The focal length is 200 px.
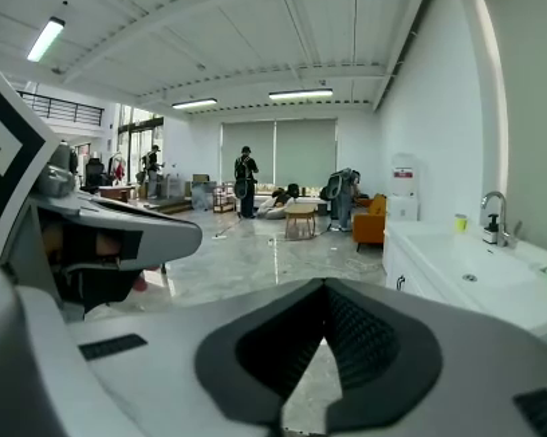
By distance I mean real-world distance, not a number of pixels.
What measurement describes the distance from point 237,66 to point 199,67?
27.24 inches

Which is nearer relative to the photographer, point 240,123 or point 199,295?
point 199,295

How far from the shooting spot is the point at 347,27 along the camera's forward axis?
5.277 feet

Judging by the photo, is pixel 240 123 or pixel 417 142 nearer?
pixel 417 142

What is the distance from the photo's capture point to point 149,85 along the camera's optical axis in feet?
11.634

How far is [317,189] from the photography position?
4850 mm

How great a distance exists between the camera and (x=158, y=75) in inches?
123.60

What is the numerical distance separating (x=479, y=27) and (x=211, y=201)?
19.302 feet

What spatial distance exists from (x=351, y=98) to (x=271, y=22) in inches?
115.02

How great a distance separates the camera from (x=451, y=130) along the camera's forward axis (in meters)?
0.980

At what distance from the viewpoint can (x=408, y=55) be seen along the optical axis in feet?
5.230

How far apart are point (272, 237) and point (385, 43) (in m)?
3.380

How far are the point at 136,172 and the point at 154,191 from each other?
89.6 cm

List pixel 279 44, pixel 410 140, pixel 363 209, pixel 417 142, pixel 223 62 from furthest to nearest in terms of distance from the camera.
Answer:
pixel 363 209 → pixel 223 62 → pixel 279 44 → pixel 410 140 → pixel 417 142

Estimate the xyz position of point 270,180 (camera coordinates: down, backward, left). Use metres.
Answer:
(-0.950, -5.110, 0.101)

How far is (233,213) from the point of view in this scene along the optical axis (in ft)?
17.385

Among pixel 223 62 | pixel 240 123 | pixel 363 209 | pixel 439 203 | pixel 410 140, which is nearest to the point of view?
pixel 439 203

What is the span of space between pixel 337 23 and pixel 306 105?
2.793 metres

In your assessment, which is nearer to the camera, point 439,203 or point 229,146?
point 439,203

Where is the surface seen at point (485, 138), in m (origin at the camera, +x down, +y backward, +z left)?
(-0.387, -0.647, -1.117)

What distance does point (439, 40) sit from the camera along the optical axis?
862mm

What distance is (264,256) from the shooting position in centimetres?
270.8

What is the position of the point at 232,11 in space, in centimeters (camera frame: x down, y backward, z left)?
(-218.0, -156.7, 60.3)
